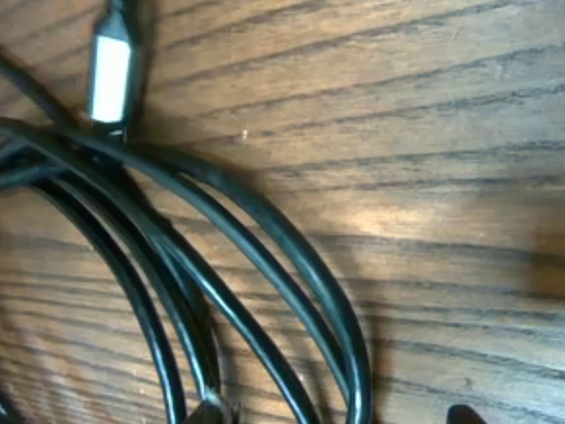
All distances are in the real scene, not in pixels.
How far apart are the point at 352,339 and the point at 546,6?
0.073 meters

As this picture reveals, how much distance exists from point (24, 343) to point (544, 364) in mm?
157

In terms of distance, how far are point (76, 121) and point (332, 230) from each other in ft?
0.249

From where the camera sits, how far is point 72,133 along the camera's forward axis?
0.154 m

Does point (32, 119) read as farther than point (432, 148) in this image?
Yes

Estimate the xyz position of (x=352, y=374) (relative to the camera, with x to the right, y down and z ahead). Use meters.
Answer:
(0.015, 0.034, 0.130)

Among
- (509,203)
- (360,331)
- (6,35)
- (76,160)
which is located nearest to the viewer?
(509,203)

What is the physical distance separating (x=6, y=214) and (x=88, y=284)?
0.035m

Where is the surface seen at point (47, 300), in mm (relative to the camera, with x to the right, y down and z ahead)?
(-67, 26, 191)

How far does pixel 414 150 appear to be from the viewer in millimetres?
116

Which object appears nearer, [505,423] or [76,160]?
[505,423]

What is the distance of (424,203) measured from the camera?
0.117 meters

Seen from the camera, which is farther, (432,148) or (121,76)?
(121,76)

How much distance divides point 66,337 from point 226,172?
0.273ft

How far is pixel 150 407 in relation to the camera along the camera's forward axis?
17.7cm

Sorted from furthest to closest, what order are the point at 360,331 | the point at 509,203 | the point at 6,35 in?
1. the point at 6,35
2. the point at 360,331
3. the point at 509,203

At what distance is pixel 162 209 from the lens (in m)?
0.156

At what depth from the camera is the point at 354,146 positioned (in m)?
0.123

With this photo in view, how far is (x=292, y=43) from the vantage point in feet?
0.410

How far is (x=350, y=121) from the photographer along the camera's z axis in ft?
0.400

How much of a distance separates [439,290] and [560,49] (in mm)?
50

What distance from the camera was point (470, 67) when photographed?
106 millimetres

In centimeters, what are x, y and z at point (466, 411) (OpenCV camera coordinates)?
(2.6, 2.8, 8.6)
